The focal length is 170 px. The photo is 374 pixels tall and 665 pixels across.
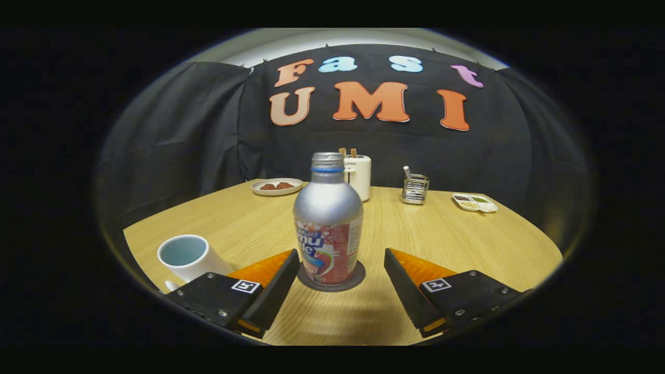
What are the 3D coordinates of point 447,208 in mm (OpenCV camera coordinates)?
(373, 57, 492)

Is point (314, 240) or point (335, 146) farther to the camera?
point (335, 146)

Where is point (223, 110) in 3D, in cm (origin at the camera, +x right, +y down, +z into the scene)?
(-54.8, -45.9, 58.8)

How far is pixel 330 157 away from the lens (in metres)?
0.160

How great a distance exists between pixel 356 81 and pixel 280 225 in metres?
0.774

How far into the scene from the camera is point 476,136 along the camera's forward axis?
22.46 inches

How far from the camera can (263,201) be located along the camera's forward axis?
51.2 centimetres

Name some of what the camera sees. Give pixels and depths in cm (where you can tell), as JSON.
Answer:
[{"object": "red printed label", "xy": [328, 223], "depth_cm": 16.1}, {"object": "light wooden table", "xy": [467, 244], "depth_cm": 28.2}, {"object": "small wire rack", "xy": [415, 188]}, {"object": "dark round coaster", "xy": [358, 276], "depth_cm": 23.7}]

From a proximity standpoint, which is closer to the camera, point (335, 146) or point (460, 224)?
point (460, 224)

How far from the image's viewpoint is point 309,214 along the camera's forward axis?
0.162m

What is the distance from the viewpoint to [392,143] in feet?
2.343

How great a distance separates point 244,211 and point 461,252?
55.2 cm

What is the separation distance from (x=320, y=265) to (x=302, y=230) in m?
0.058

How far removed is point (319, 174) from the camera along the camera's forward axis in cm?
16.4

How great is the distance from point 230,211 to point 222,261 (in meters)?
0.309

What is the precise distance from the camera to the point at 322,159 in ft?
0.525

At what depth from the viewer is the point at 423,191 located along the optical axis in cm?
51.2

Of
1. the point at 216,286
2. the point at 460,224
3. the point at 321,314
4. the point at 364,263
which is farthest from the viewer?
the point at 460,224
